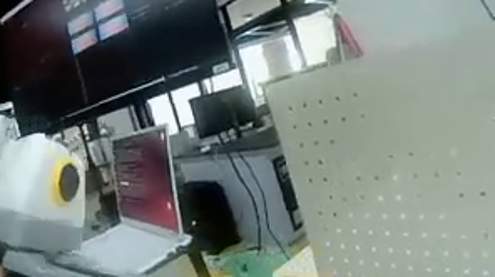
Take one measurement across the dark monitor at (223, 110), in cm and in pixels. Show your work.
Real span ≈ 56.3 cm
Opposite edges: (195, 118), (255, 103)
Span in pixels = √((255 − 195)² + (118 − 103)²) = 62 px
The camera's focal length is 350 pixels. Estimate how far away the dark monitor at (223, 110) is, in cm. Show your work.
Depth = focal length × real span / span in pixels = 350 × 56.3 / 62 = 317.8 cm
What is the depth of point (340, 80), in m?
0.401
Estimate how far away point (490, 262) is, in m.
0.303
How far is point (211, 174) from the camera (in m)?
2.826
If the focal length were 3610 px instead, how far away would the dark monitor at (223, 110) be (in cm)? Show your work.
Depth = focal length × real span / span in pixels = 3610 × 56.3 / 62 = 3278.1 cm
